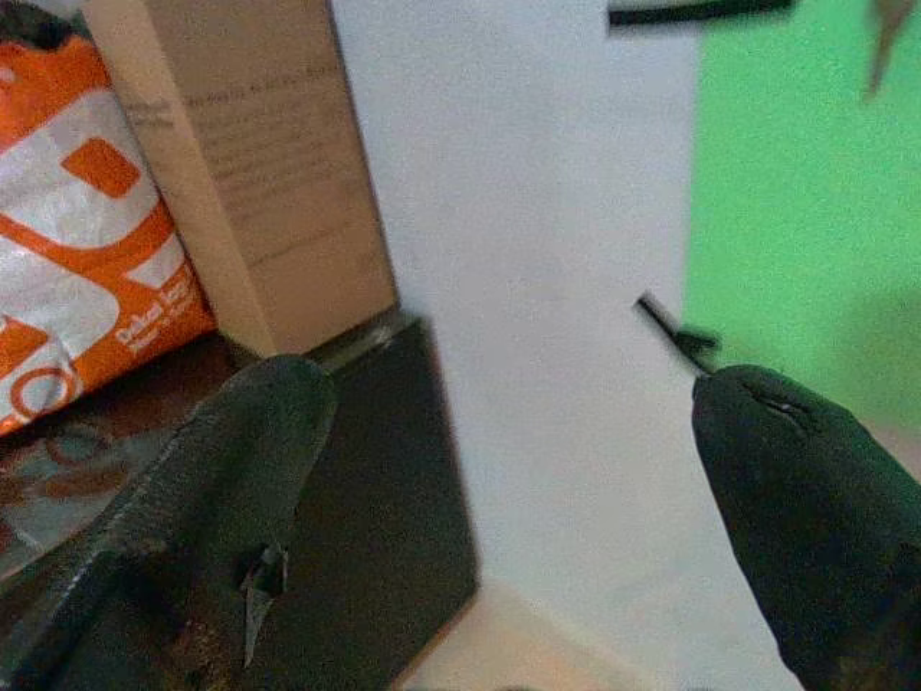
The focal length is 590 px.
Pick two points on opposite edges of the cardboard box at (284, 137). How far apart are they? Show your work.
Actual span ≈ 21.5 cm
Edges: (161, 190), (353, 108)
Apparent span = √((353 - 161)² + (190 - 108)²) = 209 px
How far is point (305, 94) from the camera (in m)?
0.54
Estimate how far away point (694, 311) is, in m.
0.44
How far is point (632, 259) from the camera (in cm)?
45.2
